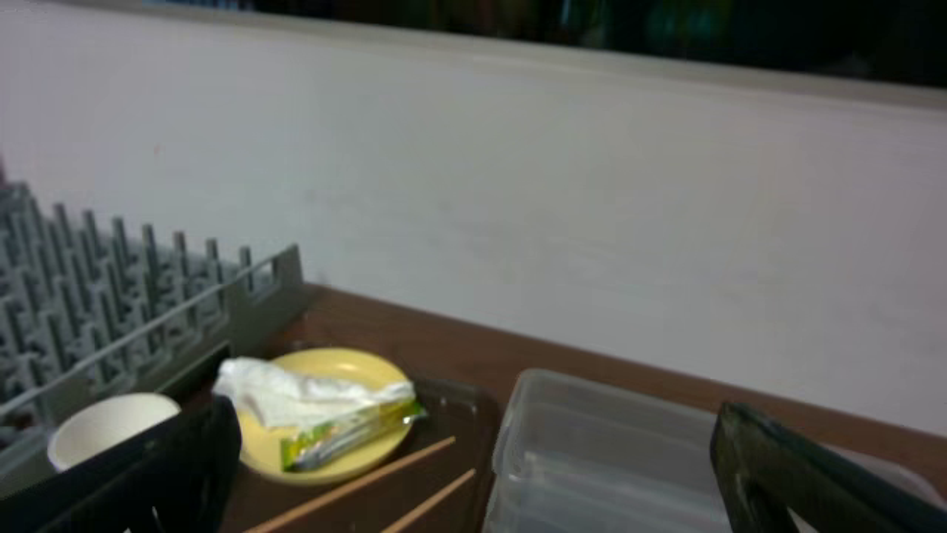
| the white bowl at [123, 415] lateral offset from jaws | 26 centimeters left. |
| the wooden chopstick at [395, 465] lateral offset from jaws | 7 centimeters left. |
| the dark brown tray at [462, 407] lateral offset from jaws | 1 centimeter left. |
| Camera frame vertical offset sign from the gripper's centerline for the wooden chopstick at [395, 465] | Down. |
